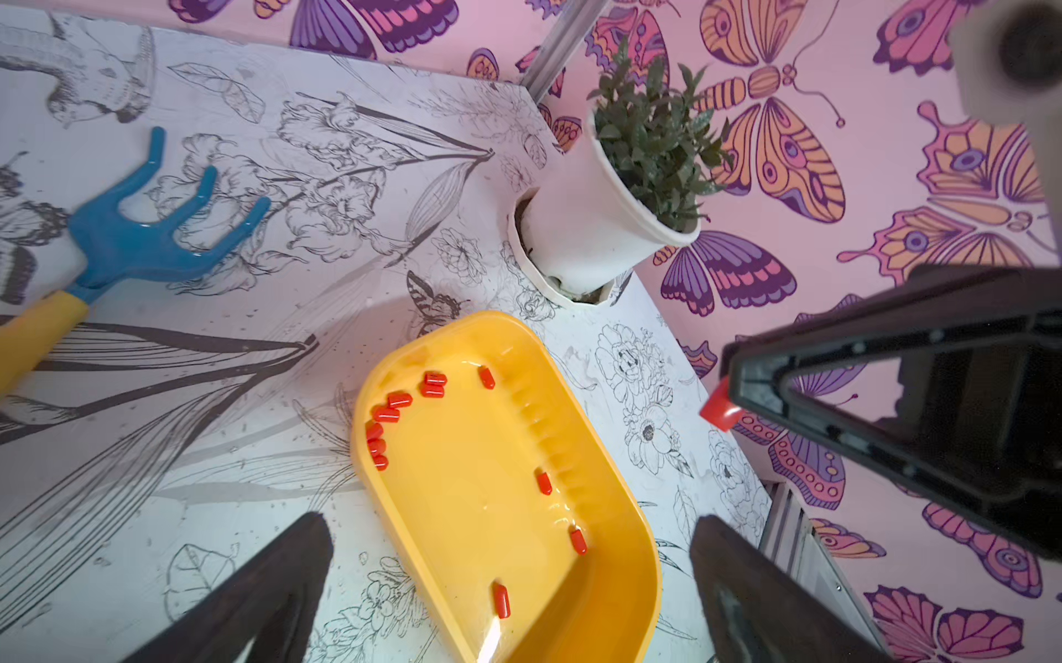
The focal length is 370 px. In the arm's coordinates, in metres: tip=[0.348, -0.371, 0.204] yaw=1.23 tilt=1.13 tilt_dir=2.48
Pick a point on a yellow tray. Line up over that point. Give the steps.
Yellow tray: at (473, 523)
Going straight down, the gripper lands at: (341, 561)
Offset right in the picture ~ 0.090 m
Offset up in the picture ~ 0.025 m
Picture right, in the arm's axes = (cos(yaw), sin(yaw)) = (cos(1.23), sin(1.23)) = (0.334, 0.942)
Picture up, in the arm's axes = (-sin(yaw), cos(yaw)) = (-0.942, 0.334)
Move = offset right * picture right + offset up * picture up = 0.090 * (0.334, 0.942) + 0.025 * (-0.942, 0.334) = (0.007, 0.093) m
New position = tip + move = (0.348, -0.371) + (0.007, 0.093) = (0.355, -0.278) m
Distance to move = sqrt(0.007**2 + 0.093**2) = 0.093 m
Lined up before the move (within 0.02 m)? 0.093 >= 0.02, so no
